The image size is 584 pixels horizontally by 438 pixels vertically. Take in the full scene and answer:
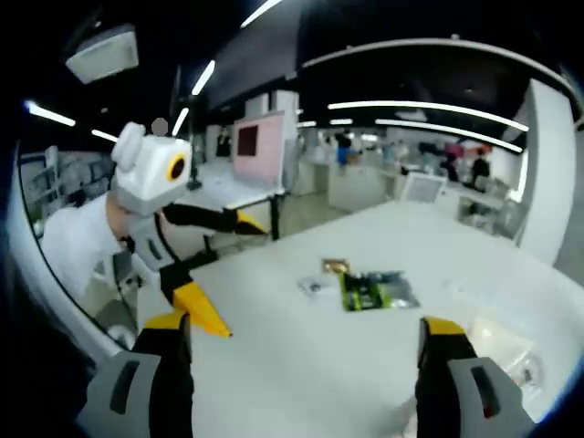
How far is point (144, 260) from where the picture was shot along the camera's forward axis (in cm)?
11.4

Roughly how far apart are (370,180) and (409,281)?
233.3 cm

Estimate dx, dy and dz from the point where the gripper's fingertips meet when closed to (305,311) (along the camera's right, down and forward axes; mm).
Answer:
(-9, 91, 192)

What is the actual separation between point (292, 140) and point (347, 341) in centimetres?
379.5

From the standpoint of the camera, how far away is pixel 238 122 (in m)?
0.664

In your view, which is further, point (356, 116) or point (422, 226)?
point (356, 116)

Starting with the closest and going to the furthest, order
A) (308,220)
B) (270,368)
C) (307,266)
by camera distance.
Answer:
(270,368) < (307,266) < (308,220)

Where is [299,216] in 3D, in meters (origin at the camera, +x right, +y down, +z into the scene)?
(-0.060, -0.160, 2.685)

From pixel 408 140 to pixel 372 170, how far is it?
208.1cm

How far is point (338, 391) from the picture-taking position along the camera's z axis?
0.180 m

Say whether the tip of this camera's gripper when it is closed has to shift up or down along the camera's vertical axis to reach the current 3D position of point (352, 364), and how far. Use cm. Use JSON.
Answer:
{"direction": "down", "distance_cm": 13.7}

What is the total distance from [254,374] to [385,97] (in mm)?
4574

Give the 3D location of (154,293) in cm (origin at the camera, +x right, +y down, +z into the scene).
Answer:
(-32.9, 14.3, 31.5)

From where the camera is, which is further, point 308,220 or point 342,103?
point 342,103

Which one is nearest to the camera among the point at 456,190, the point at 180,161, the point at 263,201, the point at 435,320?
the point at 435,320

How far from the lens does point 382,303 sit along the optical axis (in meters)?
0.327

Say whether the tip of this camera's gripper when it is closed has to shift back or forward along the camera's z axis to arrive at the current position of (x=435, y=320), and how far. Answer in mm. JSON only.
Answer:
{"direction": "back", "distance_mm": 47}

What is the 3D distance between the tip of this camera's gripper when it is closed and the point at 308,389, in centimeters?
16.1

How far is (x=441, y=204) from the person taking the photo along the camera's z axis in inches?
69.56

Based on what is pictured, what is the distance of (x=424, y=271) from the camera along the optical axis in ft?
1.363

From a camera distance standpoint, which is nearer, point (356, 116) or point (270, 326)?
point (270, 326)

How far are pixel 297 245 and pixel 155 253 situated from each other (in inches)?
17.01

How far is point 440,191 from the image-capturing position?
145.9cm

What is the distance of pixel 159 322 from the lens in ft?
0.237

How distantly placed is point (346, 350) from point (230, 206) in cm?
41.5

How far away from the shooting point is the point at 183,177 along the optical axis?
0.164m

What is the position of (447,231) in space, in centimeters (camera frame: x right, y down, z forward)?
(59.4, 1.3, 64.5)
